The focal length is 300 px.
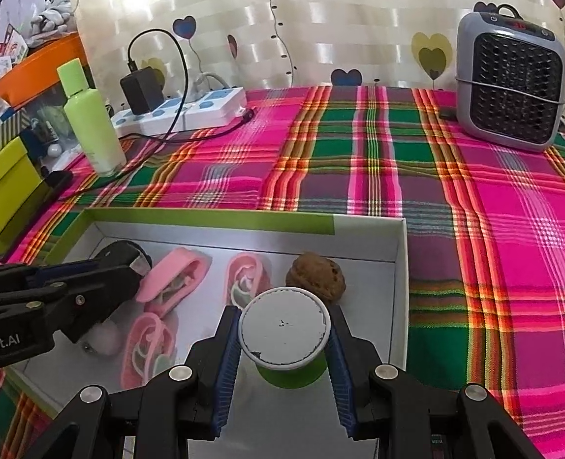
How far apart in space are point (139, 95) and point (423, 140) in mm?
377

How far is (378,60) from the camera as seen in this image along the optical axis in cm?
38.4

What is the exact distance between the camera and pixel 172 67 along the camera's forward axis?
47.9 cm

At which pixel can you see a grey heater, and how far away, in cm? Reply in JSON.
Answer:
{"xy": [510, 81], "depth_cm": 19.2}

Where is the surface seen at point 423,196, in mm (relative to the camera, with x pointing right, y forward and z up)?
(104, 206, 25)

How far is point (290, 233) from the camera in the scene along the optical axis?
0.17m

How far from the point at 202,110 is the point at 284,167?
162 mm

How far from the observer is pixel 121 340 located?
6.15 inches

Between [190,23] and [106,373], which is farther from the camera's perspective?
[190,23]

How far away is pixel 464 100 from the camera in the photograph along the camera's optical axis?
235 mm

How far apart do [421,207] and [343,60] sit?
0.30 metres

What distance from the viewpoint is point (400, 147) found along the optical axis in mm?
259

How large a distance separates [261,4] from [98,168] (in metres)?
0.32

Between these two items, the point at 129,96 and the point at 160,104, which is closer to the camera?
the point at 129,96

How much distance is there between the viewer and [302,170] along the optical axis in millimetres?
254

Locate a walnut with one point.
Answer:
(315,283)

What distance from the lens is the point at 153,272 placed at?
6.51 inches

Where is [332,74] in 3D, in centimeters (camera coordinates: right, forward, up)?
(7.3, 39.6, 22.6)

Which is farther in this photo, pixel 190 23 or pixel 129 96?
pixel 190 23
